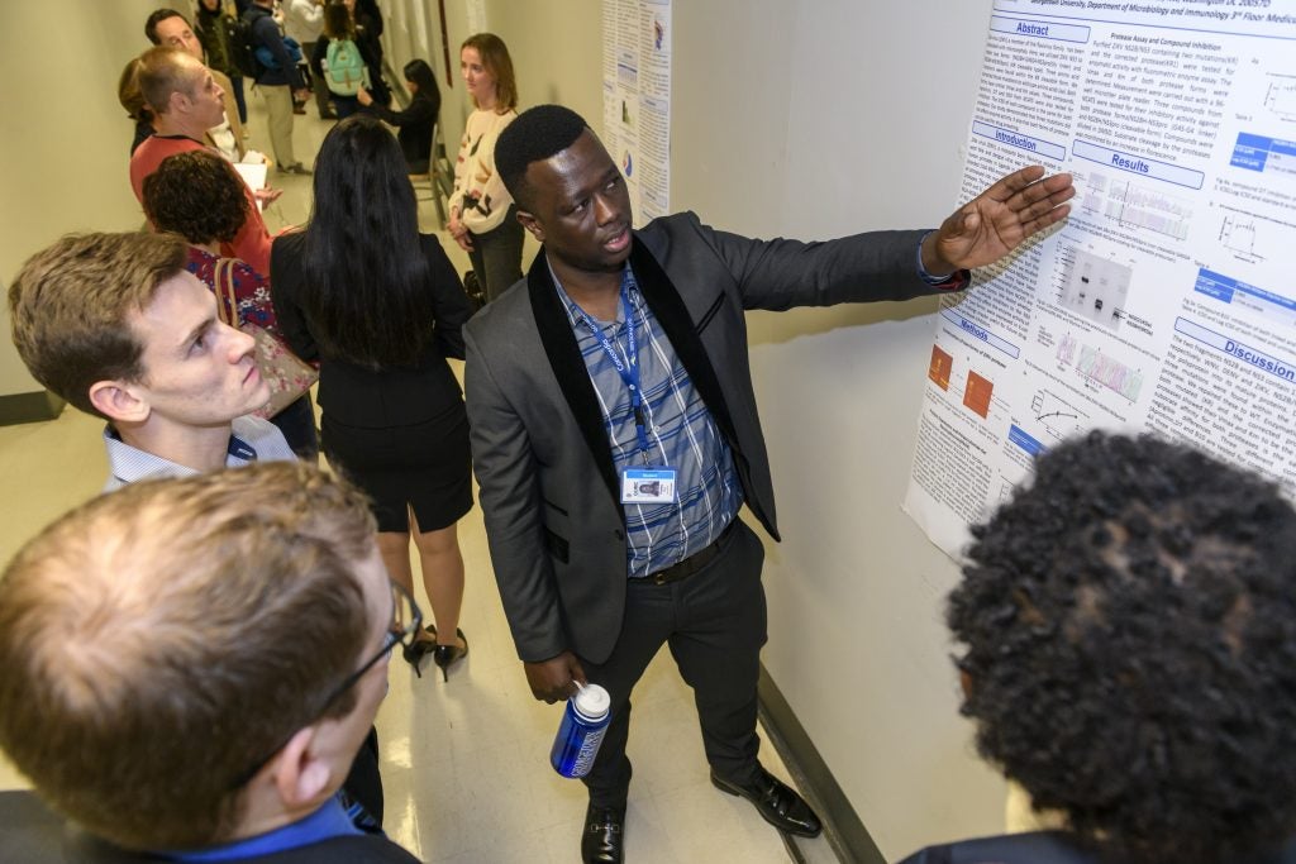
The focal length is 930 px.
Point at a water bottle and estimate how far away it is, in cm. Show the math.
Position in the image: (581, 731)
Opposite edges: (565, 776), (596, 685)
Apparent size = √((596 - 565)² + (776 - 685)²) = 96 px
Actual size ≈ 18.7 cm
Depth = focal length × actual size / apparent size = 930 × 18.7 / 96 = 181.2 cm
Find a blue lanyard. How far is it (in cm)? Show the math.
Position in the image: (625, 367)
Opposite edges: (623, 282), (647, 463)
Apparent size = √((647 - 623)² + (463 - 282)²) = 183 px
Actual size ≈ 33.0 cm
Depth = focal length × actual size / apparent size = 930 × 33.0 / 183 = 167.7 cm
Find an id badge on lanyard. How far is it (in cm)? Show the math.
Position in the image: (629, 373)
Opposite edges: (622, 287), (652, 502)
Apparent size = √((652 - 622)² + (502 - 287)²) = 217 px
Actual size ≈ 39.7 cm
Depth = focal length × actual size / apparent size = 930 × 39.7 / 217 = 170.1 cm
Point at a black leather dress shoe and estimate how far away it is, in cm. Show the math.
Position in the image: (775, 803)
Opposite edges: (713, 771), (820, 829)
Apparent size = √((820 - 713)² + (829 - 771)²) = 122 px
Actual size ≈ 29.4 cm
Depth = focal length × actual size / apparent size = 930 × 29.4 / 122 = 224.1 cm
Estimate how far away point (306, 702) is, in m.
0.925
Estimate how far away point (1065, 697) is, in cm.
82.2
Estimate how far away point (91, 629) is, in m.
0.855
